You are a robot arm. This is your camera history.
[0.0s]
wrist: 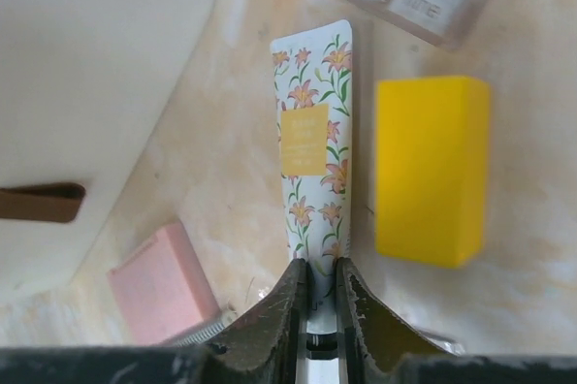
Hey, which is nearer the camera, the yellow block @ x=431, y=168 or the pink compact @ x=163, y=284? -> the yellow block
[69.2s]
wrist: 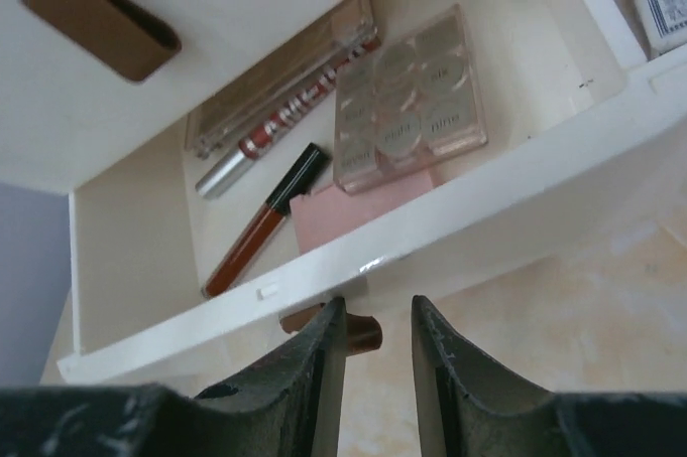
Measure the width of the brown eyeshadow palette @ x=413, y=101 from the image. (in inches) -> approx. 2.6 inches
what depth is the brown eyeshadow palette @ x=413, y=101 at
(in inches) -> approx. 7.0 inches
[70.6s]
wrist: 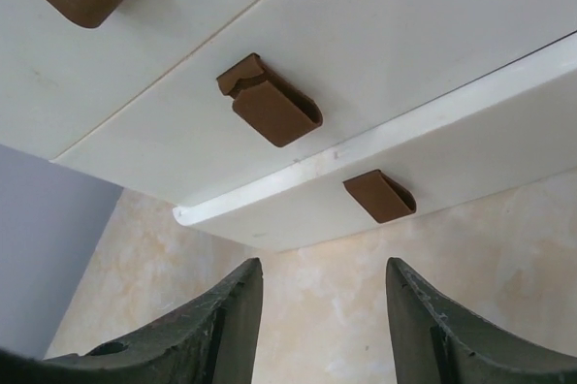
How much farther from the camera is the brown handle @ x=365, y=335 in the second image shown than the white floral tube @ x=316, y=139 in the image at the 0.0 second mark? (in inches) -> 1.0 inches
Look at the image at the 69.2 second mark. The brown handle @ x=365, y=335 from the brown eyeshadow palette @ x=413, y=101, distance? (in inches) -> approx. 3.7 inches
